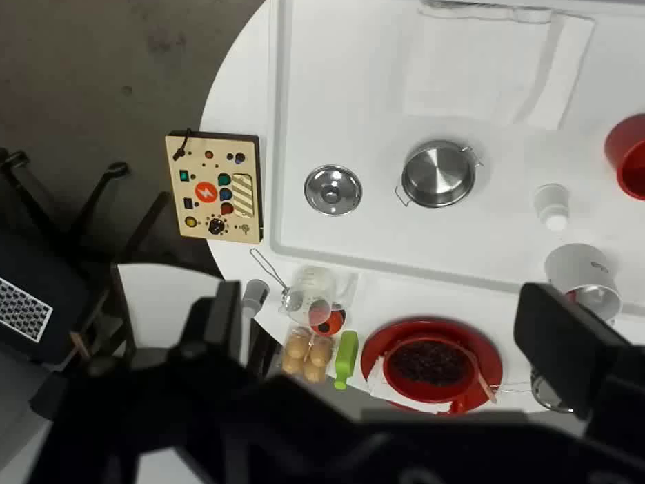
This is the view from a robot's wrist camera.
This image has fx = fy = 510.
1. What's the z-distance of the pot at (438, 174) from the camera?
759 mm
2. I'd like to know which is nearer the camera: the lid at (332, 189) or the spot at pixel (117, 463).
The spot at pixel (117, 463)
3. What is the distance between the camera and the spot at pixel (41, 320)?
1530 mm
